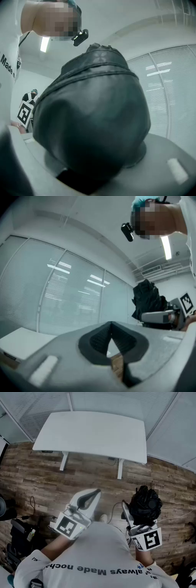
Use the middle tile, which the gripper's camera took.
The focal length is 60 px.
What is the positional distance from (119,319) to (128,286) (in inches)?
61.52

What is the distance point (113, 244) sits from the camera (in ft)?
6.71

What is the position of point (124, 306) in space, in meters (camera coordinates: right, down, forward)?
(1.046, 0.496, 2.071)

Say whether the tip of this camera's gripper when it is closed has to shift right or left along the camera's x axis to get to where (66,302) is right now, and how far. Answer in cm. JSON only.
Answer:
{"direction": "left", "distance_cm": 68.6}

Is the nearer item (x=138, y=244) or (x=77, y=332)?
(x=77, y=332)

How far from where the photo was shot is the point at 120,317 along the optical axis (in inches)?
72.86

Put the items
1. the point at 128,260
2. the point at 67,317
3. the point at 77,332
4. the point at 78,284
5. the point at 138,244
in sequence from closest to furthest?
the point at 77,332
the point at 67,317
the point at 78,284
the point at 138,244
the point at 128,260

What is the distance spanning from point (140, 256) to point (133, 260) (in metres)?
0.45

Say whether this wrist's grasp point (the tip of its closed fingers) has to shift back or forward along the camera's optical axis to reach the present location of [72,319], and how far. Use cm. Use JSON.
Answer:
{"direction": "forward", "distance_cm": 103.5}

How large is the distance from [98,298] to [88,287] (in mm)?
402

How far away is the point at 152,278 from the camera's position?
2372mm

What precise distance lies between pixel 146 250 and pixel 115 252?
1.51 metres

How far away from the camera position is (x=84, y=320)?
1.26 meters

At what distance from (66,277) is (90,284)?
60.3 cm

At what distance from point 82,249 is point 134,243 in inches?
85.23

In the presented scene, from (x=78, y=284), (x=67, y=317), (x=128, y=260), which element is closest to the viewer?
(x=67, y=317)

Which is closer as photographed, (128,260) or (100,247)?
(100,247)

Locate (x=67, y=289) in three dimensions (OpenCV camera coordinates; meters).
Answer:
(-0.661, -0.102, 1.210)

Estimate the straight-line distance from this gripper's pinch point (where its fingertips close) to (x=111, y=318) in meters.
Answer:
1.73

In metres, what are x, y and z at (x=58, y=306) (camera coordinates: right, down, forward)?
(-0.796, 0.244, 1.060)

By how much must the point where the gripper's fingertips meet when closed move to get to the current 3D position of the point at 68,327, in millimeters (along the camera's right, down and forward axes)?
(-654, 637, 968)

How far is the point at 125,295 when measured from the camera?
222.0cm

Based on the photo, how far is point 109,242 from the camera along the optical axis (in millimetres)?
2017

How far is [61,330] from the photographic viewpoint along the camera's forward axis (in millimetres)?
990

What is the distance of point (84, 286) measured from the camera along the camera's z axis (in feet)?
4.64

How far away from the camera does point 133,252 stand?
2049mm

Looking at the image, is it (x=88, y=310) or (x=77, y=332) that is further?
(x=88, y=310)
